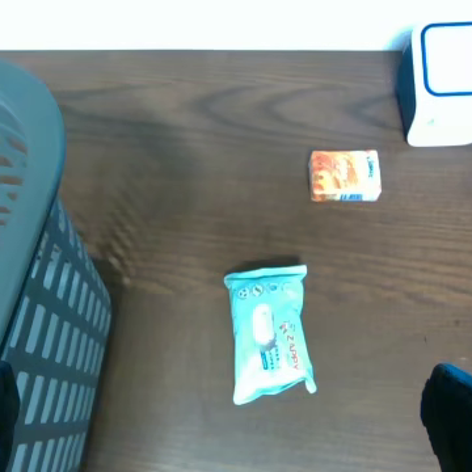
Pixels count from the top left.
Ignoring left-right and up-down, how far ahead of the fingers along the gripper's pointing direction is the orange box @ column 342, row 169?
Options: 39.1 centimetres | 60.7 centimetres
39.1 centimetres

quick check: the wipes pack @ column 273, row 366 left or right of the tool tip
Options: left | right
right

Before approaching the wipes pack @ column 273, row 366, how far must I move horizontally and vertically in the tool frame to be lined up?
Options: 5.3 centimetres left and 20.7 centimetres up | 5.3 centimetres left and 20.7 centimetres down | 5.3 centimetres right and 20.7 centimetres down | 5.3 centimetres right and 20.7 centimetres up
5.3 centimetres right and 20.7 centimetres down

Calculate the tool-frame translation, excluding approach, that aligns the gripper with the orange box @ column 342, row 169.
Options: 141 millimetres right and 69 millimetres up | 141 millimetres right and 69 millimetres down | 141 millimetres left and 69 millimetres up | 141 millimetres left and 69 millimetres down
141 millimetres right and 69 millimetres down

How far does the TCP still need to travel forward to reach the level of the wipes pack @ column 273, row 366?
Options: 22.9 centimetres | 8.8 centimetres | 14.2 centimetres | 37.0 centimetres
22.9 centimetres

